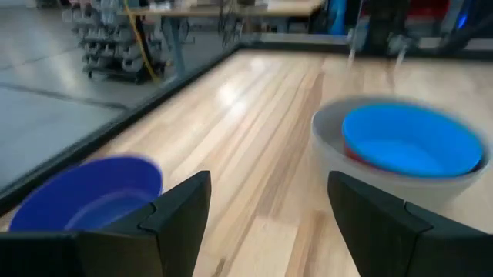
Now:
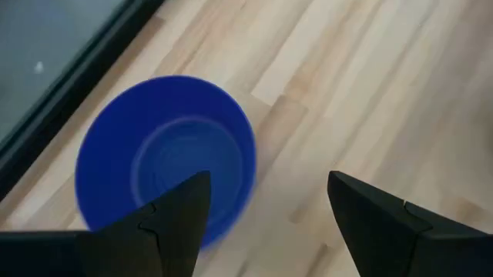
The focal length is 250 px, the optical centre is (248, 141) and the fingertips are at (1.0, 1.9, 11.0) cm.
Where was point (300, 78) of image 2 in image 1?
[204, 163]
